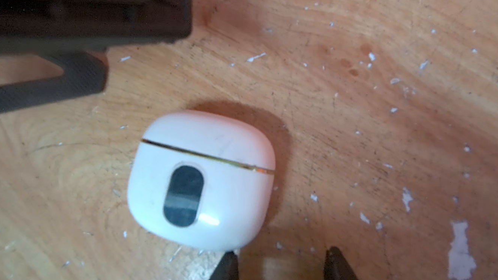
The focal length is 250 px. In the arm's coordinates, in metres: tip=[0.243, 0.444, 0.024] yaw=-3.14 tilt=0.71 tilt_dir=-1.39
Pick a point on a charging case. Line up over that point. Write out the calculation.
Charging case: at (201, 179)
Going straight down, the gripper lands at: (282, 256)
Error right in the picture ~ -0.026 m
Error up in the picture ~ 0.028 m
Picture right, in the arm's axes = (cos(yaw), sin(yaw)) = (cos(-3.14), sin(-3.14)) = (-1.000, -0.002)
Picture up, in the arm's axes = (-sin(yaw), cos(yaw)) = (0.002, -1.000)
Move = error right * picture right + error up * picture up = -0.026 * (-1.000, -0.002) + 0.028 * (0.002, -1.000) = (0.026, -0.028) m
Target = tip + move = (0.243, 0.444) + (0.026, -0.028) = (0.269, 0.416) m
Distance to move = sqrt(0.026**2 + (-0.028)**2) = 0.038 m
Lined up before the move (within 0.02 m)? 0.038 >= 0.02, so no
